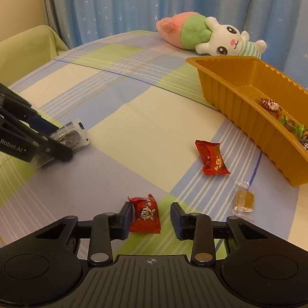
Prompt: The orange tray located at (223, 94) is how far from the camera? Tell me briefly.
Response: Around 0.235 metres.

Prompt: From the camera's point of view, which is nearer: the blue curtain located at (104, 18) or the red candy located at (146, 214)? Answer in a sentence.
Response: The red candy is nearer.

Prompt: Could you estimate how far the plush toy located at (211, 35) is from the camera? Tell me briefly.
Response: Estimated at 0.399 metres.

